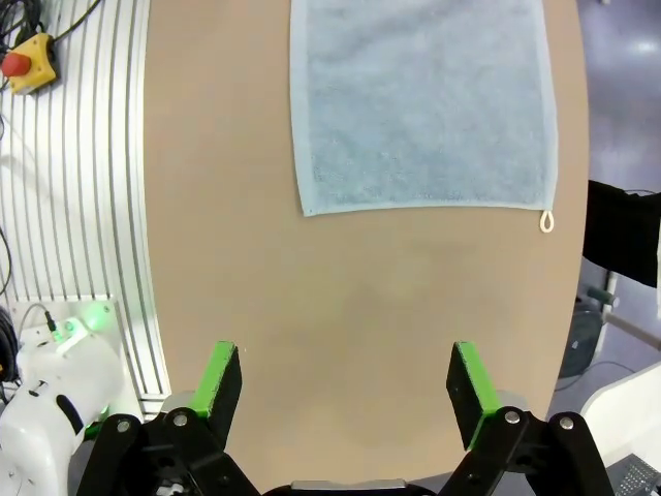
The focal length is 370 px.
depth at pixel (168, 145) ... 15 inches.
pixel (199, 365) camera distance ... 17 inches.
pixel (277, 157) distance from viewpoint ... 15 inches.
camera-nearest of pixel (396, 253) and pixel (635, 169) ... Pixel (396, 253).
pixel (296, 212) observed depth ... 16 inches.
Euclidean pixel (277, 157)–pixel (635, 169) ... 81 inches.
